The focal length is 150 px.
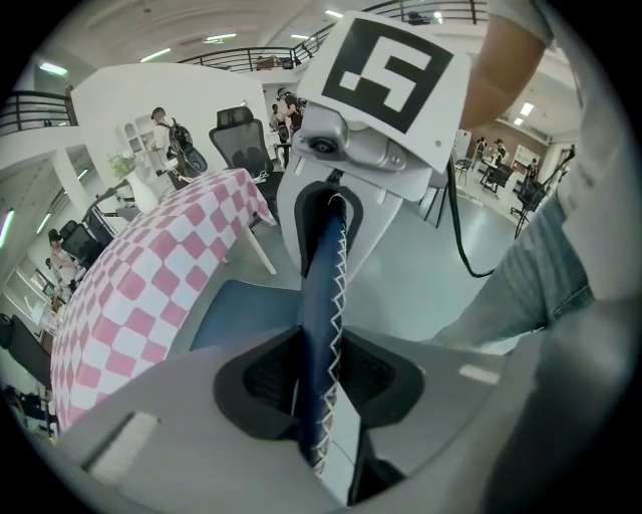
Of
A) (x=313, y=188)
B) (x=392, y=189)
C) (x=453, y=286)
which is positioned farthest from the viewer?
(x=453, y=286)

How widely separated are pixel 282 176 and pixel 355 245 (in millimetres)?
1497

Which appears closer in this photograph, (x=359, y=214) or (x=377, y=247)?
(x=359, y=214)

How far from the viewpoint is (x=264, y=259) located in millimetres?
1004

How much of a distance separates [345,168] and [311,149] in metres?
0.027

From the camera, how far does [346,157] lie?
0.089 meters

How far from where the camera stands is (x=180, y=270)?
0.371 m

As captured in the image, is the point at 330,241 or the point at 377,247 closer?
the point at 330,241

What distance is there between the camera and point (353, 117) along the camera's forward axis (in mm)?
64

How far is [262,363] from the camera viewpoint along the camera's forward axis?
6.1cm

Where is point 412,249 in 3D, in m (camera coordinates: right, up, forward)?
(0.834, 0.044, 1.158)

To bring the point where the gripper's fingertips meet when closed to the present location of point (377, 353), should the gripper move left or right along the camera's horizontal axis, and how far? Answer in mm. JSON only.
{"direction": "right", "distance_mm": 22}

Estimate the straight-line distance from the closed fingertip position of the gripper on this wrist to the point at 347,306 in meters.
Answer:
0.878

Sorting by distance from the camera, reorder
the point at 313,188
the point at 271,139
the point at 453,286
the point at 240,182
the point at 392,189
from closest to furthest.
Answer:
the point at 392,189, the point at 313,188, the point at 240,182, the point at 453,286, the point at 271,139

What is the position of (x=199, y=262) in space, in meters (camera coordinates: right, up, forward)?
(-0.394, -0.027, 0.440)

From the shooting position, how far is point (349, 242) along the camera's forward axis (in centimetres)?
12.3

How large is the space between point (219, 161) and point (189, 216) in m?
3.006

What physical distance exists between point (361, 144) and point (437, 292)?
121.0 cm

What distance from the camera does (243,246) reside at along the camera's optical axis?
4.475 feet

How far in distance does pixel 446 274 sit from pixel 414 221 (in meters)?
0.671

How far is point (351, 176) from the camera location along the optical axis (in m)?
0.101

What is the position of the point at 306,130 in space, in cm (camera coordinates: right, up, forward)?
(-0.5, 7.0, 7.1)

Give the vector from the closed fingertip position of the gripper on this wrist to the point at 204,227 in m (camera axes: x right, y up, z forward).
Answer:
(-0.384, 0.146, 0.332)

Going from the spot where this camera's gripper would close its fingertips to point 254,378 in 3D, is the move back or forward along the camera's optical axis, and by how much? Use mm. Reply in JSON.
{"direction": "back", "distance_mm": 56}

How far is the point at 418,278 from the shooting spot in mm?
976

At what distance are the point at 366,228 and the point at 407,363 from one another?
9.2 centimetres
